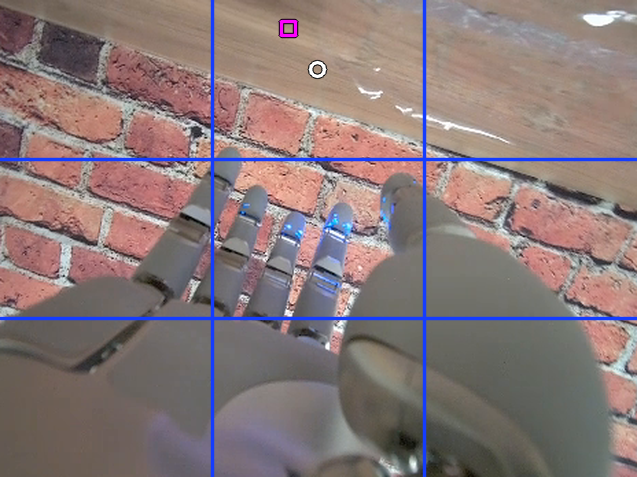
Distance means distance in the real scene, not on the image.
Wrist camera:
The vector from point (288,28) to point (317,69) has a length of 6.8 centimeters.
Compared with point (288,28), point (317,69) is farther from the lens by 6.5 centimeters.
